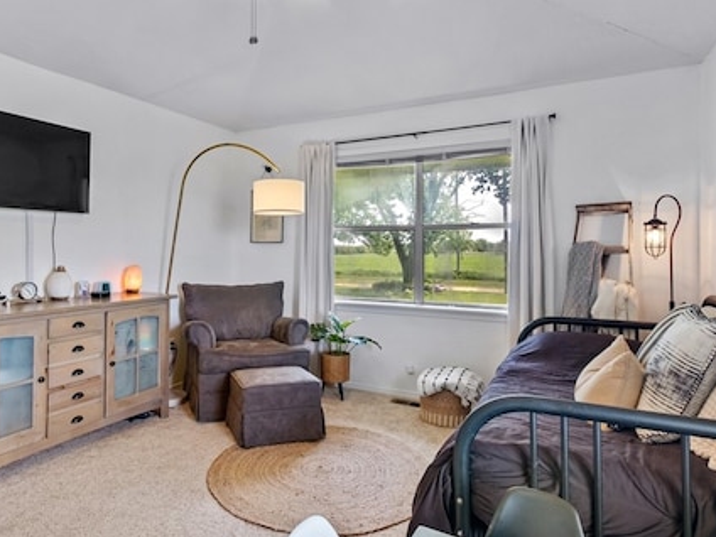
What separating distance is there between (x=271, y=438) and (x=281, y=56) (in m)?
2.66

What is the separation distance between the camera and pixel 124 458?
9.17 feet

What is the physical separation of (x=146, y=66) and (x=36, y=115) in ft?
2.69

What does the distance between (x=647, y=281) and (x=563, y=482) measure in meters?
2.54

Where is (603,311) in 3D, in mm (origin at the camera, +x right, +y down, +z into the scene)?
(1567, 270, 3363)

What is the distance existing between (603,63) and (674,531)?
2956 mm

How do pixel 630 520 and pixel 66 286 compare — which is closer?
pixel 630 520

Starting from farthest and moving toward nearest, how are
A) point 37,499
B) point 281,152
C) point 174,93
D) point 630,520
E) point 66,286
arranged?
point 281,152 → point 174,93 → point 66,286 → point 37,499 → point 630,520

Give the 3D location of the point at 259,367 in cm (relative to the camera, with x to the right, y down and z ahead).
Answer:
(-74, 72, 355)

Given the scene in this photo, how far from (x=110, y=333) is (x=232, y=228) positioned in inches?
80.3

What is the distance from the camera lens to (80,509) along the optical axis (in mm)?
2255

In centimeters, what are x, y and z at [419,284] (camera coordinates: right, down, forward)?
(51, 13, 434)

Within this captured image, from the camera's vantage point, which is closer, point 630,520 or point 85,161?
point 630,520

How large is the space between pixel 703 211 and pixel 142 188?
4.02m

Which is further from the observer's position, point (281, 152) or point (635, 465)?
point (281, 152)

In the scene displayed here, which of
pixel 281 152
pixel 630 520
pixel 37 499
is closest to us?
pixel 630 520

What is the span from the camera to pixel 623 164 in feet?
11.7

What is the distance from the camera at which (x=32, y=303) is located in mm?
2832

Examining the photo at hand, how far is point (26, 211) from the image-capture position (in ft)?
9.83

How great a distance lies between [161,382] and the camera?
3468mm

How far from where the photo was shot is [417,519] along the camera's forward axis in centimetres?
157

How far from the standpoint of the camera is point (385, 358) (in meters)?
4.34

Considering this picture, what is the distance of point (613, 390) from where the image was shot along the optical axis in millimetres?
1792
